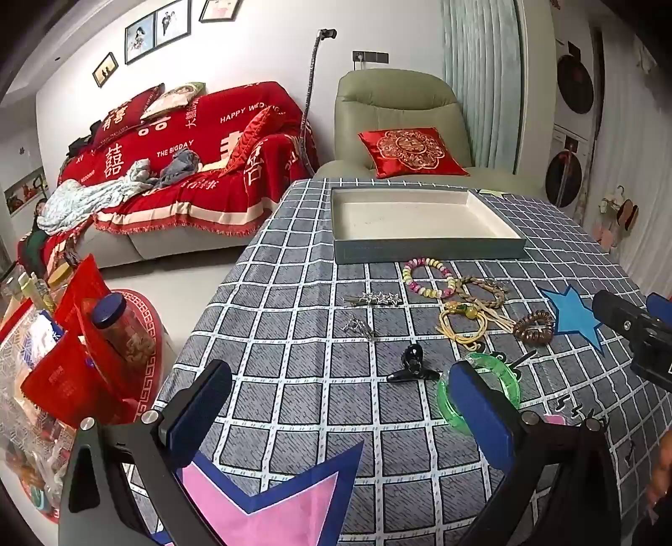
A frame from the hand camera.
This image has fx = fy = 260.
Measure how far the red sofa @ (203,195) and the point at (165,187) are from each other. approximately 37.3 cm
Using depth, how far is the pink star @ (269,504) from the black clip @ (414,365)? approximately 15.4 cm
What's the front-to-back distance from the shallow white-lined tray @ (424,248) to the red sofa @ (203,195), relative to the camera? approximately 68.0 cm
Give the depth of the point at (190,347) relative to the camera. approximately 22.3 cm
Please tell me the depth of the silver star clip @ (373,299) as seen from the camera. approximately 27.7 cm
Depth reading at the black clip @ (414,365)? approximately 19.4 cm
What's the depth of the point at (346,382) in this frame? approximately 20.3 cm
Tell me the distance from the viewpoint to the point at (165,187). approximately 109.9 cm
